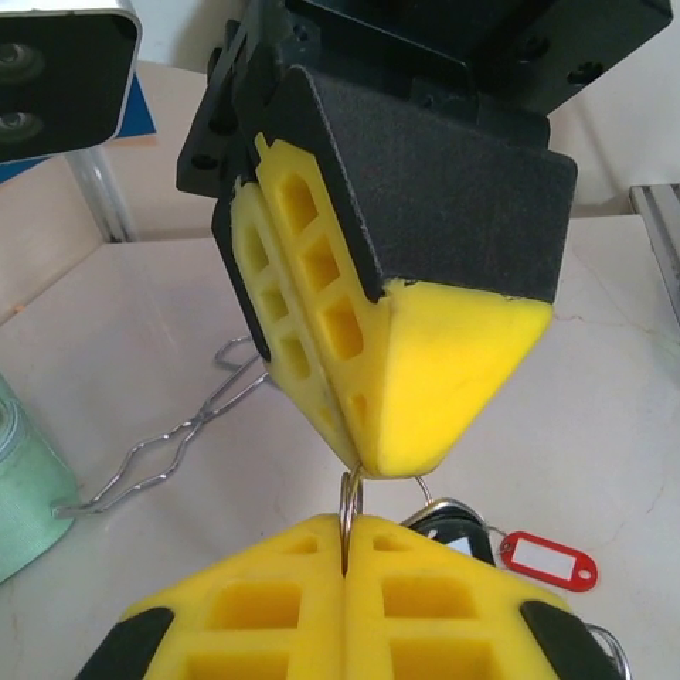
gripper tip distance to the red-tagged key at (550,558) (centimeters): 24.1
